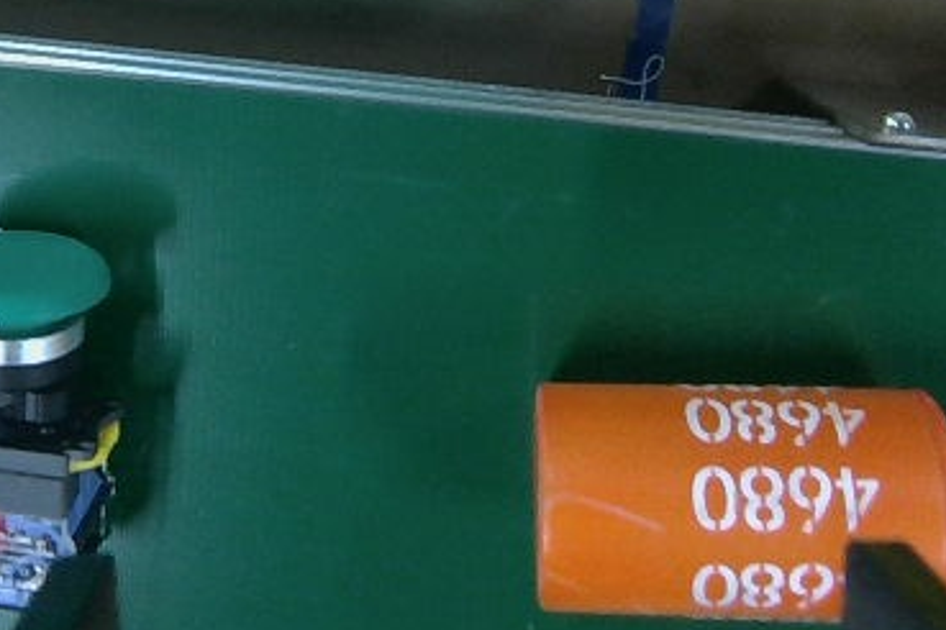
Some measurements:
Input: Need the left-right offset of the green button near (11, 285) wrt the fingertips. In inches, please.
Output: Left 3.5 inches
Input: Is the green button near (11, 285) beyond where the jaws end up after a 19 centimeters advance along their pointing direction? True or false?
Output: False
